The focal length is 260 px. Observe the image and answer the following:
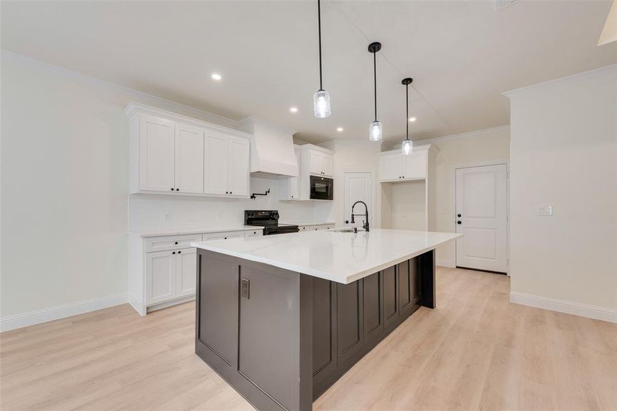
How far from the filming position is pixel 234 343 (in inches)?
66.8

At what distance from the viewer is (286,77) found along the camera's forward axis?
9.53ft

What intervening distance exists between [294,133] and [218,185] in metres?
1.88

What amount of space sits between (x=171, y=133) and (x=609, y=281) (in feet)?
17.0

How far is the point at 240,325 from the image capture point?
1.65 meters

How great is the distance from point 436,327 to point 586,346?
1.15m

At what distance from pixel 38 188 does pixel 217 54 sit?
228cm

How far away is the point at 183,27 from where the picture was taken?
212 cm

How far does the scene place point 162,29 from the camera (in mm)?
2139

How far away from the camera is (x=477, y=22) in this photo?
6.79 feet

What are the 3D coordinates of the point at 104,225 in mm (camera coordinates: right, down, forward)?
(-2395, 229, 3012)

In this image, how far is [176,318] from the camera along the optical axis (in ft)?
8.91

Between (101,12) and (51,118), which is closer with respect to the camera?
(101,12)

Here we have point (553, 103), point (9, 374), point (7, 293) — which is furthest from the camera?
point (553, 103)

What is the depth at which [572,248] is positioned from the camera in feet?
9.53

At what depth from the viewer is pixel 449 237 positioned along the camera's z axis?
91.3 inches

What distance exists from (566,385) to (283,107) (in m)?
3.89

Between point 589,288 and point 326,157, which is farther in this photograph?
point 326,157

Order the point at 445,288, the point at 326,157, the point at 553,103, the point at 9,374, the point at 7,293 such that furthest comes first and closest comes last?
the point at 326,157 > the point at 445,288 > the point at 553,103 > the point at 7,293 > the point at 9,374

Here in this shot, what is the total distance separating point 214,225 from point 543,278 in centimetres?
436

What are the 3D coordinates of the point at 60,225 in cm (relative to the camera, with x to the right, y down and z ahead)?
(-265, 22, 275)

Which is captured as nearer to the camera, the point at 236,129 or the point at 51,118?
the point at 51,118

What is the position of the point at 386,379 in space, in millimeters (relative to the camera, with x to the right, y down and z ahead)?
(536, 1191, 1750)
